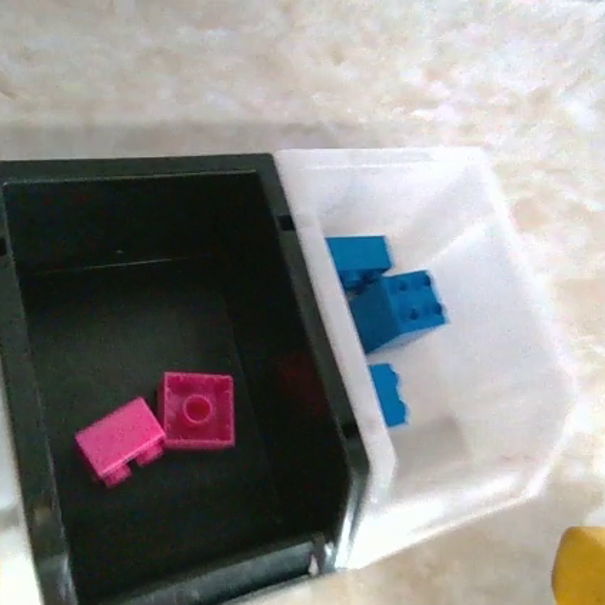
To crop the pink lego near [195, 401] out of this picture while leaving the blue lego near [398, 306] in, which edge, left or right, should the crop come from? left
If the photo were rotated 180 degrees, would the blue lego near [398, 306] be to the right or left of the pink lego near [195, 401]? left
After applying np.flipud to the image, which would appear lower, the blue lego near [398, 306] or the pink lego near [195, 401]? the blue lego
